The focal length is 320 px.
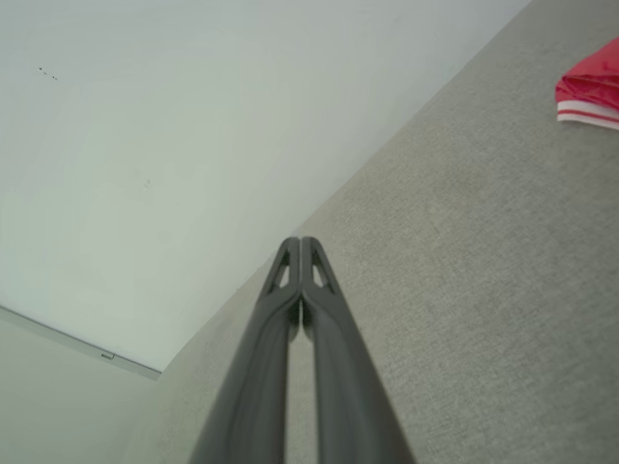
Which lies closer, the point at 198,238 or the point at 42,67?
the point at 42,67

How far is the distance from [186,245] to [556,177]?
0.725m

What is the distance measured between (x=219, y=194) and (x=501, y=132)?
21.80 inches

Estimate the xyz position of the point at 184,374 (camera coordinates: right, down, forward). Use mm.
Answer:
(-215, 244, 529)

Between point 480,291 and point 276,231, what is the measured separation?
572 mm

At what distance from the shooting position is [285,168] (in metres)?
0.652

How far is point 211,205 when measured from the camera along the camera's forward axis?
698 millimetres

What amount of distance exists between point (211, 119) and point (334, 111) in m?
0.235

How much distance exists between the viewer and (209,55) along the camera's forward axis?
535mm

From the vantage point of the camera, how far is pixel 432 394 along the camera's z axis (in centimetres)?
18.5

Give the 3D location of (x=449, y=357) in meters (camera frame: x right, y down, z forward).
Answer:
(0.082, 0.074, 0.189)

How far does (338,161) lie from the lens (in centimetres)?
64.4

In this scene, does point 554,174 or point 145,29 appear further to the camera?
point 145,29

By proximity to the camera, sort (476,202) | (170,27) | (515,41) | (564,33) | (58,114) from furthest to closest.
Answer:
(58,114) → (170,27) → (515,41) → (564,33) → (476,202)

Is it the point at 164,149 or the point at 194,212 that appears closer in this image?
the point at 164,149

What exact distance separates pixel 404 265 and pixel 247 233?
53.6 centimetres

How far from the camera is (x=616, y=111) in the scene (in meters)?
0.186

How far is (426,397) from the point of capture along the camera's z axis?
0.611ft

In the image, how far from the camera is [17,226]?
0.728 metres

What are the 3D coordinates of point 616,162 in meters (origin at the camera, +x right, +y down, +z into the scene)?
(0.171, -0.039, 0.175)

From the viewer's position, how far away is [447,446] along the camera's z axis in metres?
0.166

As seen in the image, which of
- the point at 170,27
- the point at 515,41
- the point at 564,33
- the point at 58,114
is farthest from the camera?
the point at 58,114

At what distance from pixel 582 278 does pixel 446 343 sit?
3.08 inches
